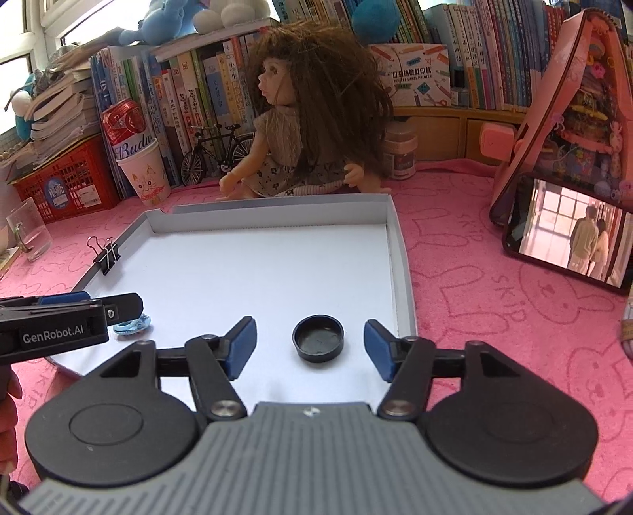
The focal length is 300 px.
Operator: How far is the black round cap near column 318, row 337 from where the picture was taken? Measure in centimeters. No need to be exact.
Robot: 19 centimeters
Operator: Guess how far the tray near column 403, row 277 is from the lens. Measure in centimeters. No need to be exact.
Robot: 20 centimeters
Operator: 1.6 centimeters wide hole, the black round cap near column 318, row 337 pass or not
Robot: no
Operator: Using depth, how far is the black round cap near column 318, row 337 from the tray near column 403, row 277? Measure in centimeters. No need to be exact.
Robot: 7 centimeters
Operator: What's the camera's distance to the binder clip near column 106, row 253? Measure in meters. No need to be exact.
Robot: 0.26 meters
